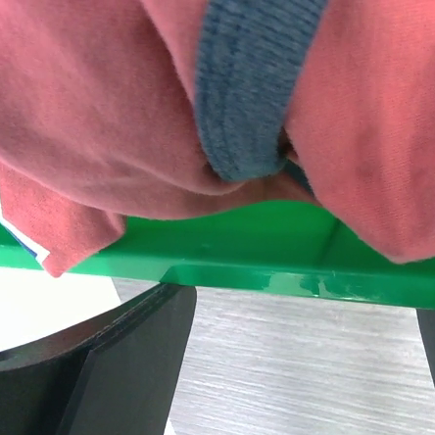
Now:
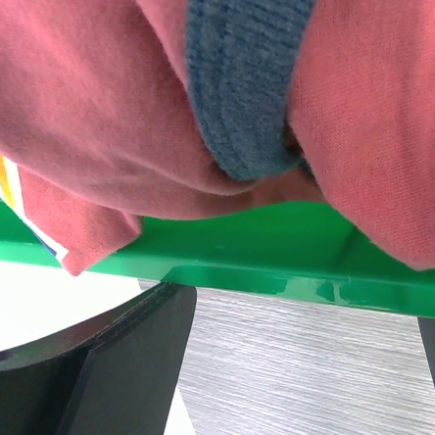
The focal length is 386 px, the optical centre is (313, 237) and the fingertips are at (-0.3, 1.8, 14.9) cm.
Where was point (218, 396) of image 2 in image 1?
[194, 378]
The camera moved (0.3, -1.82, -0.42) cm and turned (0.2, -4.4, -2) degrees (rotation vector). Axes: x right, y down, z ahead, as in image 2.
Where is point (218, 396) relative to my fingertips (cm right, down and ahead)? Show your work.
Same point in image 1: (194, 378)
Lens distortion: small
Corrected for the turn = (194, 378) rotated by (-0.2, 4.4, 2) degrees = (221, 373)
Shift in y = 373 − 396 = -23 px
Pixels from centre = 373 − 237 = 136 px
Depth = (focal length × move down − pixels from centre × move ahead) / shift = (386 × (-1.82) − 136 × (-0.42)) / (-23) = (-702.52 − (-57.12)) / (-23) = -645.4 / (-23) = 28.1 cm
Right of the camera = (x − centre x) × depth / focal length = (218 − 313) × 28.1 / 386 = -6.9 cm
Down from the camera = (y − centre y) × depth / focal length = (396 − 237) × 28.1 / 386 = 11.6 cm
From the fingertips = (right, down, depth) − fingertips = (-6.9, 11.6, 28.1) − (-0.3, 1.8, 14.9) = (-6.6, 9.8, 13.2) cm
If I closed now, would that point be between the fingertips? no
